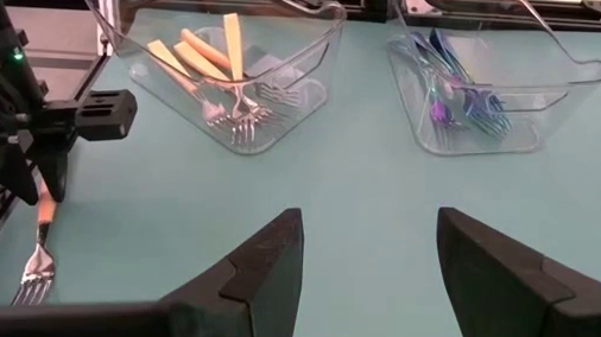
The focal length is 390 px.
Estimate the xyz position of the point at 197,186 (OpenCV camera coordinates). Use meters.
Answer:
(-0.100, 0.018, 0.387)

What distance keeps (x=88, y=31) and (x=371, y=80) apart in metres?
0.402

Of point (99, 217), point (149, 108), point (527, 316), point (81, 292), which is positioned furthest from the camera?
point (149, 108)

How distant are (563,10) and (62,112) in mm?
686

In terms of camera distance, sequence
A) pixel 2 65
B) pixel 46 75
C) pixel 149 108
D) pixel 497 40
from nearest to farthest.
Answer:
pixel 2 65 < pixel 149 108 < pixel 46 75 < pixel 497 40

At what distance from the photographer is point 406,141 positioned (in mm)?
422

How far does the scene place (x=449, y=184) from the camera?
0.385 metres

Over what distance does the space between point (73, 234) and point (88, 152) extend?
0.098m

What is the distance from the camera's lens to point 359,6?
22.64 inches

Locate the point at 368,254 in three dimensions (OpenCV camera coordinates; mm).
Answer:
(61, 76, 339)

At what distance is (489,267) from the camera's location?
0.240ft

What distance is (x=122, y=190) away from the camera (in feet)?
1.263

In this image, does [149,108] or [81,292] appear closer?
[81,292]

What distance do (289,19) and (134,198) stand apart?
34.5 cm

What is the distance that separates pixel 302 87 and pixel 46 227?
11.66 inches

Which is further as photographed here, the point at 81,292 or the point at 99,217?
the point at 99,217

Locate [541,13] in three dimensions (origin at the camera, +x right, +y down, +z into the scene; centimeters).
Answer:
(37.8, -24.4, 57.7)

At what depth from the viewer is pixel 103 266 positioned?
337 millimetres

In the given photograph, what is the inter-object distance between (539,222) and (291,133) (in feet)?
0.875

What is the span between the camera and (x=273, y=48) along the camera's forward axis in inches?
20.81

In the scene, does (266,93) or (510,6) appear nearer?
(266,93)

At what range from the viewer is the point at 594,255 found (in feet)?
1.091

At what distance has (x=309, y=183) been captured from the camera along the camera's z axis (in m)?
0.388
